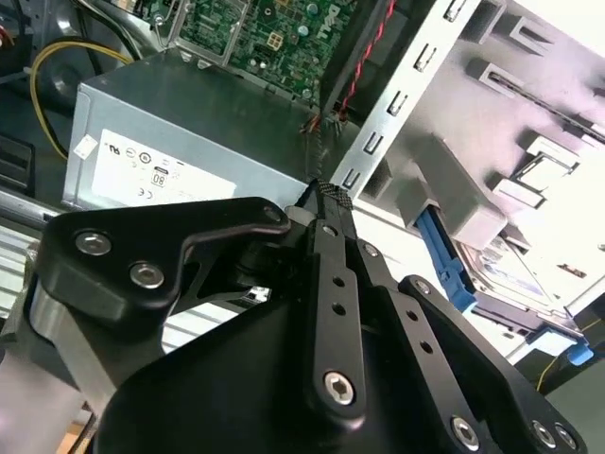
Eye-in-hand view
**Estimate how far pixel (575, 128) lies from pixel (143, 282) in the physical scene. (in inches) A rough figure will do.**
15 inches

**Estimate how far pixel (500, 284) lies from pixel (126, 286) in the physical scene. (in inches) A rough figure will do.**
11 inches

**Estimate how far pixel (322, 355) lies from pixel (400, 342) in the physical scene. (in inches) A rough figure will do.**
1 inch

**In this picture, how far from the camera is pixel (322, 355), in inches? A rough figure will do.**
3 inches

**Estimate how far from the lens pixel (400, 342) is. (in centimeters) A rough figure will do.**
8 centimeters

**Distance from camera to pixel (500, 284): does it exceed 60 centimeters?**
no

